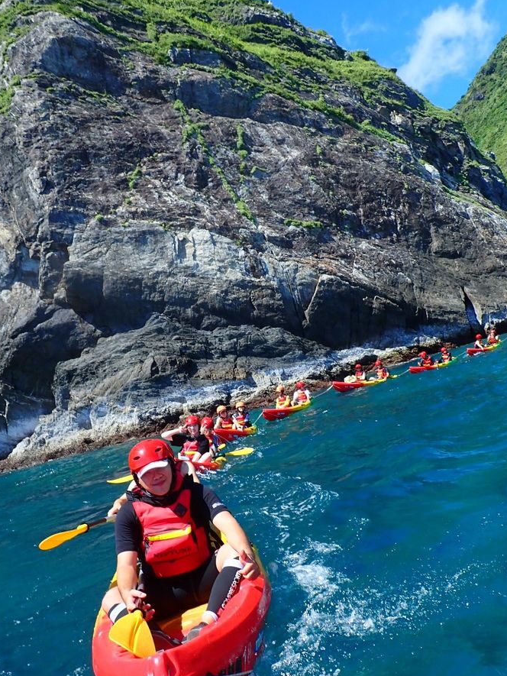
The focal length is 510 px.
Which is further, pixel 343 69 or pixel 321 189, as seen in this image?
pixel 343 69

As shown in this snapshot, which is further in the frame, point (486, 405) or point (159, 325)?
point (159, 325)

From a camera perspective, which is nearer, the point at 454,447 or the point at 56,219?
the point at 454,447

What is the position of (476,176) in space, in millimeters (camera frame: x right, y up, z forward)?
(18077, 13032, 42168)

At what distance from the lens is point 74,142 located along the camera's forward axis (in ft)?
83.3

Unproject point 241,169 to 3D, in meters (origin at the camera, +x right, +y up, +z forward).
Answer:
(-0.68, 9.37, 28.72)

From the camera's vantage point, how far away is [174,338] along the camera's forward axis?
75.5 ft

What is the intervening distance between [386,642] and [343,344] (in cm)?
2181

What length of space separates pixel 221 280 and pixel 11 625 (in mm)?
19040

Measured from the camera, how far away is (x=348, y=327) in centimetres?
2572

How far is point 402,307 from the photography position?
27.3 m

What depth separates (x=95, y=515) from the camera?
9924mm

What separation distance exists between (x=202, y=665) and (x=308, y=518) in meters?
4.02

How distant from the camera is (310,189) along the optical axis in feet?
96.0

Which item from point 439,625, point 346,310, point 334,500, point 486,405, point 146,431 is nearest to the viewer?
point 439,625

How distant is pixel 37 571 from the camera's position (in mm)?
7474

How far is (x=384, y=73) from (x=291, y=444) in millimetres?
39780

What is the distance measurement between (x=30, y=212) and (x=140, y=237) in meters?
5.39

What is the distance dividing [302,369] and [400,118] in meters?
25.6

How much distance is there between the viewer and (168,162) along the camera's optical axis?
89.2ft

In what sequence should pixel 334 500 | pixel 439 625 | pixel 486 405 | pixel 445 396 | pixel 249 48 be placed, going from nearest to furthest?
pixel 439 625
pixel 334 500
pixel 486 405
pixel 445 396
pixel 249 48

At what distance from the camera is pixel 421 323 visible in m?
27.8

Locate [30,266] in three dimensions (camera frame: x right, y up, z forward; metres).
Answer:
(-10.42, 3.34, 23.58)
